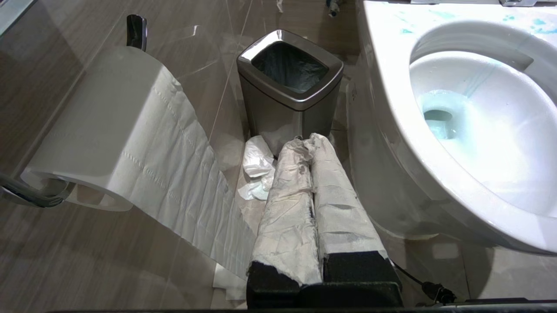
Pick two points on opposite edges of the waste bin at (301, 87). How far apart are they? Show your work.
True span: about 24.1 cm
Endpoints: (244, 99), (340, 80)
Span in the image = sqrt((340 - 244)^2 + (99 - 80)^2) = 98 px
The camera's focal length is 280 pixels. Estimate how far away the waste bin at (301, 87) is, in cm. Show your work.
Distance = focal length * true span / span in the image = 280 * 24.1 / 98 = 68.9 cm
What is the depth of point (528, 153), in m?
0.508
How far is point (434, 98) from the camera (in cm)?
63.7
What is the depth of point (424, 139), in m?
0.396
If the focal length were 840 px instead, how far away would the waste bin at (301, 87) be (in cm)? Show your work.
Distance = focal length * true span / span in the image = 840 * 24.1 / 98 = 206.6 cm
